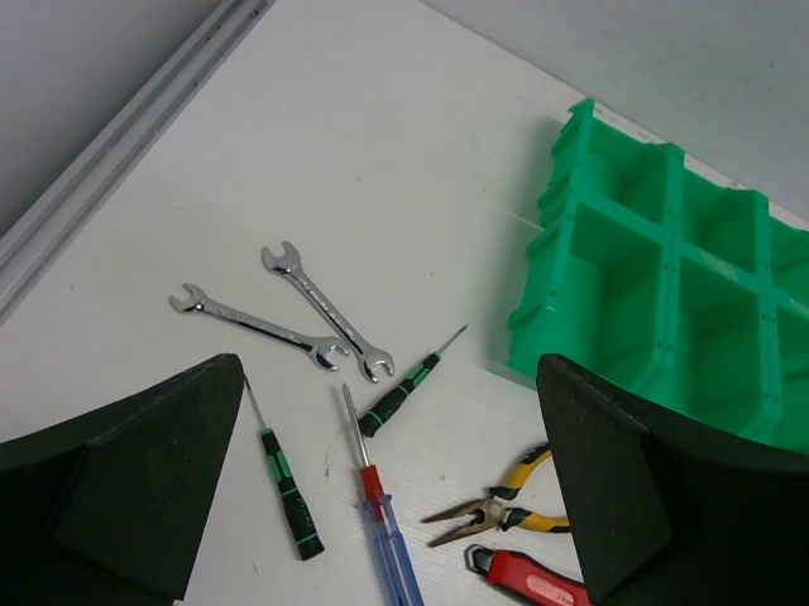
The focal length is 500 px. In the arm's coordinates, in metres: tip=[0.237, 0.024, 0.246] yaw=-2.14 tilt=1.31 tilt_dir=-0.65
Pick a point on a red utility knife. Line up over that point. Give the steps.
Red utility knife: pixel (510, 571)
Spot straight below the gripper: (301, 460)
Error right in the image ≈ 0.164 m
Error up in the image ≈ -0.080 m
Image right, in the arm's axes = (cos(yaw), sin(yaw)) = (cos(-2.14), sin(-2.14)) = (-0.539, -0.842)
Image up, in the arm's axes = (-sin(yaw), cos(yaw)) = (0.842, -0.539)
Move = error right · image right + error up · image up = 0.164 · (-0.539, -0.842) + (-0.080) · (0.842, -0.539) = (-0.156, -0.095) m
Target = tip + move = (0.237, 0.024) + (-0.156, -0.095) = (0.081, -0.071) m
Length of the move = √((-0.156)² + (-0.095)²) = 0.183 m
Lined up already (within 0.02 m)? 0.183 ≥ 0.02, so no
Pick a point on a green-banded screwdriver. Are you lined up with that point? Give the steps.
Green-banded screwdriver: pixel (395, 398)
Spot straight below the gripper: (301, 460)
Error right in the image ≈ 0.070 m
Error up in the image ≈ 0.050 m
Image right, in the arm's axes = (cos(yaw), sin(yaw)) = (cos(-2.14), sin(-2.14)) = (-0.539, -0.842)
Image up, in the arm's axes = (-sin(yaw), cos(yaw)) = (0.842, -0.539)
Move = error right · image right + error up · image up = 0.070 · (-0.539, -0.842) + 0.050 · (0.842, -0.539) = (0.004, -0.086) m
Target = tip + move = (0.237, 0.024) + (0.004, -0.086) = (0.241, -0.062) m
Length of the move = √(0.004² + (-0.086)²) = 0.086 m
Lined up (within 0.02 m)? 0.086 ≥ 0.02, so no
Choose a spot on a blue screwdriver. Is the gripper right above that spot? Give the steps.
Blue screwdriver: pixel (400, 583)
Spot straight below the gripper: (301, 460)
Error right in the image ≈ 0.075 m
Error up in the image ≈ -0.086 m
Image right, in the arm's axes = (cos(yaw), sin(yaw)) = (cos(-2.14), sin(-2.14)) = (-0.539, -0.842)
Image up, in the arm's axes = (-sin(yaw), cos(yaw)) = (0.842, -0.539)
Move = error right · image right + error up · image up = 0.075 · (-0.539, -0.842) + (-0.086) · (0.842, -0.539) = (-0.113, -0.017) m
Target = tip + move = (0.237, 0.024) + (-0.113, -0.017) = (0.124, 0.007) m
Length of the move = √((-0.113)² + (-0.017)²) = 0.114 m
Lined up (within 0.02 m)? 0.114 ≥ 0.02, so no
